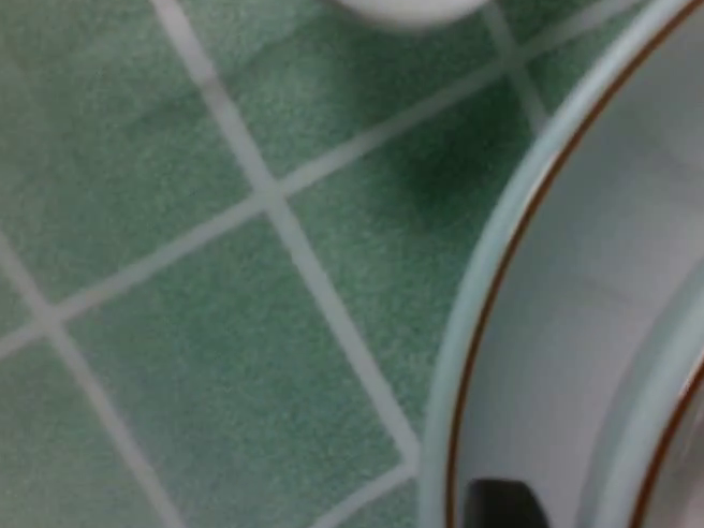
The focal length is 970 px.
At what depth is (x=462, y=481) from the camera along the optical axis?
0.132 meters

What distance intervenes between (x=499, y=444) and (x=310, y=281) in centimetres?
3.6

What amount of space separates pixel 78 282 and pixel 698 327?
0.293ft

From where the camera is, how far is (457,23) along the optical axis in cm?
14.1

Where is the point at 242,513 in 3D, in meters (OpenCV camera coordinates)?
(-0.017, 0.039, 0.149)

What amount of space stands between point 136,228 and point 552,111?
0.206 ft

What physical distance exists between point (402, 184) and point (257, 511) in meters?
0.055

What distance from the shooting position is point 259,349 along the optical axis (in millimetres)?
146

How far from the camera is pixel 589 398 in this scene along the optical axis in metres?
0.142

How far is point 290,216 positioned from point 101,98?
0.104 ft

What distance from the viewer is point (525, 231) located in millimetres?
127

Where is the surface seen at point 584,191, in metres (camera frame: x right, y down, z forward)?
(0.031, -0.010, 0.132)

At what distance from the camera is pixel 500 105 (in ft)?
0.470

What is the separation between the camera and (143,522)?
0.148m

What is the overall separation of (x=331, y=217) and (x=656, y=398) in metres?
0.053

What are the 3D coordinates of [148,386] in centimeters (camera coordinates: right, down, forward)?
(-3.1, 1.8, 14.5)

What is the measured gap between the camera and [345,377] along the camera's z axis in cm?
14.8

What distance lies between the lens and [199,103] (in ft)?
0.459
